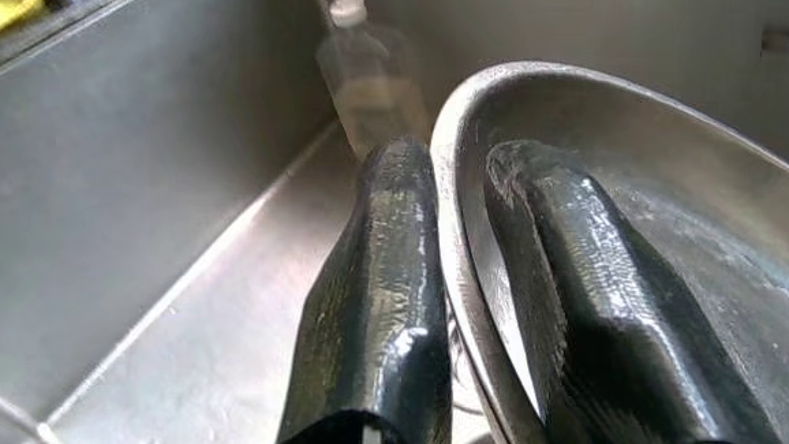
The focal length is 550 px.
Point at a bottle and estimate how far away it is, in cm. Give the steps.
Location: (365, 58)
Endpoints: (326, 82), (411, 60)
Size in pixels = sqrt((411 - 326)^2 + (82 - 60)^2) = 88 px
Real size: about 8.0 cm
Depth = focal length * real size / size in pixels = 550 * 8.0 / 88 = 50.0 cm
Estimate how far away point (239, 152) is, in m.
0.50
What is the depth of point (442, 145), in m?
0.11
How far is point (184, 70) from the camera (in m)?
0.43
